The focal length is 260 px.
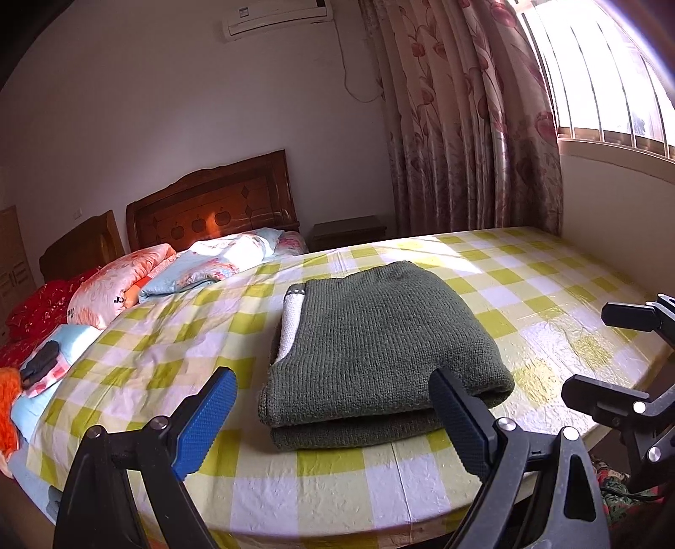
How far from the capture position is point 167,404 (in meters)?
0.243

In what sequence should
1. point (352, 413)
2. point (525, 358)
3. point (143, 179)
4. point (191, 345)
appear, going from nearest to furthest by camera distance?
point (352, 413) → point (525, 358) → point (191, 345) → point (143, 179)

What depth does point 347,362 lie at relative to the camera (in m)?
0.207

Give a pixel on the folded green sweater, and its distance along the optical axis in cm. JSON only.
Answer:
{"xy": [380, 338], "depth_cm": 22.5}

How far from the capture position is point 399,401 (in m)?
0.177

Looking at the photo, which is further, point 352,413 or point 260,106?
point 260,106

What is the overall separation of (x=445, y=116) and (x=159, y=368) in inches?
47.04

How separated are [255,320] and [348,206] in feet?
5.393

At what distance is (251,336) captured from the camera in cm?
36.5

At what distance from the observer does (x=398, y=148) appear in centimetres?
140.9

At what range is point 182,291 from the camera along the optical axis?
90.6 centimetres

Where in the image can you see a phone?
(40, 363)

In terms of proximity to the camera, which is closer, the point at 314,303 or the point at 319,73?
the point at 314,303

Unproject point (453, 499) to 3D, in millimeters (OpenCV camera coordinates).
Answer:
(90, 151, 132)

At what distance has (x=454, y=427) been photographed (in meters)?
0.080

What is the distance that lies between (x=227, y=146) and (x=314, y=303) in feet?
6.143

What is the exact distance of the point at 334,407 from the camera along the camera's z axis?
178 millimetres

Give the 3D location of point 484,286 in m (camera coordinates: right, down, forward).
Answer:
(0.252, -0.016, 0.378)

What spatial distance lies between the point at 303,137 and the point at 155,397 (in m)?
1.858
